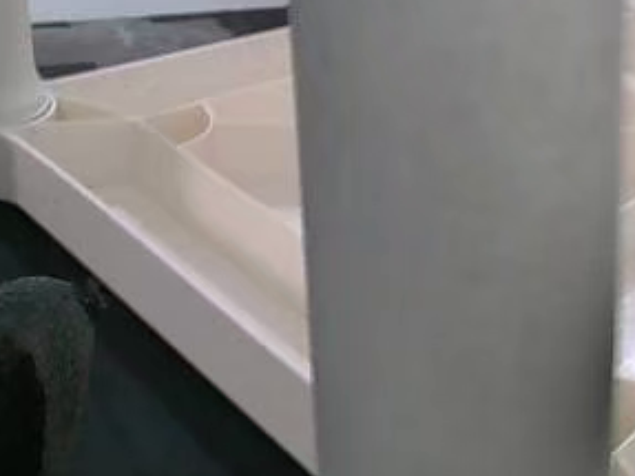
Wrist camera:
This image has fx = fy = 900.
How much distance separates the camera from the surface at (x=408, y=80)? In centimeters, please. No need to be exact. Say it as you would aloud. nine centimetres
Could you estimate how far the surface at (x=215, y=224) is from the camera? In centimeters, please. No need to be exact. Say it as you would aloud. thirty-five centimetres
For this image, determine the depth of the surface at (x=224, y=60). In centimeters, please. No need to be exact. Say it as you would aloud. forty-one centimetres
